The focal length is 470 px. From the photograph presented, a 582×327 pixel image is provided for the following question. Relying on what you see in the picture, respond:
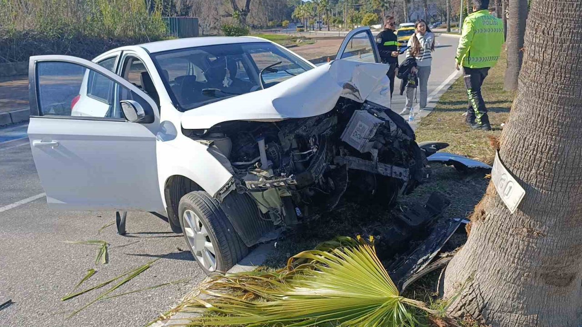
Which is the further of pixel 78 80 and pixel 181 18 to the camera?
pixel 181 18

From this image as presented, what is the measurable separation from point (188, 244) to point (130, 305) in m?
0.68

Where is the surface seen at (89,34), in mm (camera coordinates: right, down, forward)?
(-8409, -5407, 19766)

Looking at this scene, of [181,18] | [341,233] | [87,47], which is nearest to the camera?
[341,233]

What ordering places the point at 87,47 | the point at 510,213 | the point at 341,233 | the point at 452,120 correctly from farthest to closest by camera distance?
the point at 87,47, the point at 452,120, the point at 341,233, the point at 510,213

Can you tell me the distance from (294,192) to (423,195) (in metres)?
2.05

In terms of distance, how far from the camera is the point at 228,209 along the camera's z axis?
3.51 metres

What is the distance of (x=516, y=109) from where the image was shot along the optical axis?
2.49 meters

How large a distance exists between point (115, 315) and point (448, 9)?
69.7 metres

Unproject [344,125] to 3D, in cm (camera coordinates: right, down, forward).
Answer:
(46, -33, 406)

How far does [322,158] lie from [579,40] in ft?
6.06

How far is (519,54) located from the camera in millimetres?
10883

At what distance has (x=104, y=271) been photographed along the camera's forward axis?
405 centimetres

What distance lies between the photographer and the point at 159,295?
11.9 ft

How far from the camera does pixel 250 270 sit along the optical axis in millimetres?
3535

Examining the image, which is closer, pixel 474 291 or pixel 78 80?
pixel 474 291

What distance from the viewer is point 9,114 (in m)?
11.1

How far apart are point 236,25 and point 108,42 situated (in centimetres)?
2295

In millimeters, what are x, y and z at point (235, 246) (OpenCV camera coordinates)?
(-424, 631, 3598)

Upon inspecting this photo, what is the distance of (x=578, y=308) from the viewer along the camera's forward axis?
8.80 feet

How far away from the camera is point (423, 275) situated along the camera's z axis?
10.3ft

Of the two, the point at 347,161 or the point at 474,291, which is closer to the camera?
the point at 474,291

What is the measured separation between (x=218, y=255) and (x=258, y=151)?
33.3 inches
